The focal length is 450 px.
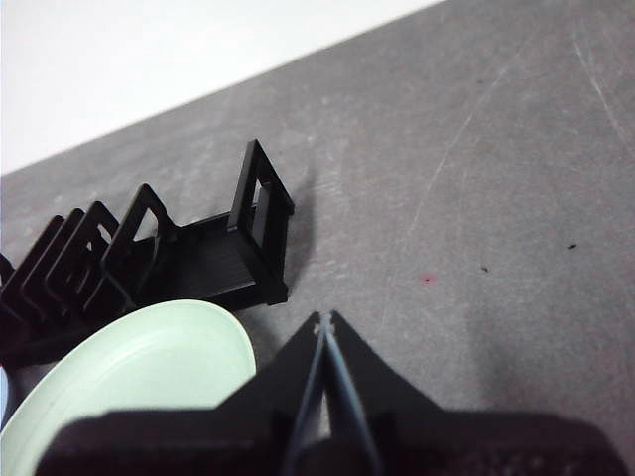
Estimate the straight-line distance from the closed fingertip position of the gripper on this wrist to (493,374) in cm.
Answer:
14.7

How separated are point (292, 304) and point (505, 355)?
0.15 meters

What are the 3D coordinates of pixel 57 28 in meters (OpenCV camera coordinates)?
(-0.423, -0.329, 0.705)

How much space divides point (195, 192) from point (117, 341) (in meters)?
0.22

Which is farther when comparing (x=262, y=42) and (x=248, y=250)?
(x=262, y=42)

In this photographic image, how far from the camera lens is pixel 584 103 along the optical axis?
369 mm

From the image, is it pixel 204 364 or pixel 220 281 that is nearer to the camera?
pixel 204 364

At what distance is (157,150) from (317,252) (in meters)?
0.40

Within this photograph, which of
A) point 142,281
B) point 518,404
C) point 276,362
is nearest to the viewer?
point 276,362

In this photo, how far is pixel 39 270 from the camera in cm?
35.6

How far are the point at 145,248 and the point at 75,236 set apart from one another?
0.178ft

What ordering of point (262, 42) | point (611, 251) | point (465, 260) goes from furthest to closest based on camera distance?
1. point (262, 42)
2. point (465, 260)
3. point (611, 251)

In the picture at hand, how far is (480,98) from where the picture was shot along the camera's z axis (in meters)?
0.43

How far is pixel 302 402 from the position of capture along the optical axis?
82mm

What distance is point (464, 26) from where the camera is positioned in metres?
0.57

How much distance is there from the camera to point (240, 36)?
71.1cm

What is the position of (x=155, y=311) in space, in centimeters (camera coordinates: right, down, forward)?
(-12.8, 5.7, 33.7)

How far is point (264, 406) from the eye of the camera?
0.255ft

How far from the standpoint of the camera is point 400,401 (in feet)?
0.27

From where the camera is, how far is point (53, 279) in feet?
1.13

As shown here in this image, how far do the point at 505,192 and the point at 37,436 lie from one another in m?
0.37

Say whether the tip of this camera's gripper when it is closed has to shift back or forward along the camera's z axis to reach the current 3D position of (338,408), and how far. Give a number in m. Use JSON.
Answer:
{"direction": "back", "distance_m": 0.035}

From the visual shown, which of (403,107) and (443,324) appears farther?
(403,107)

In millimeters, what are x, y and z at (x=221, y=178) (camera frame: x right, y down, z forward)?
(-121, -69, 522)

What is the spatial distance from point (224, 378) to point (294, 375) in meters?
0.23

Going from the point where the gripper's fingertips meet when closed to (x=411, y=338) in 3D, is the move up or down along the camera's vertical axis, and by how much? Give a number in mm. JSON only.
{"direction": "down", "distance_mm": 37}

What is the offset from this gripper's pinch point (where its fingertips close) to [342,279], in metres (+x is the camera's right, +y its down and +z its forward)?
(0.013, 0.006, 0.198)
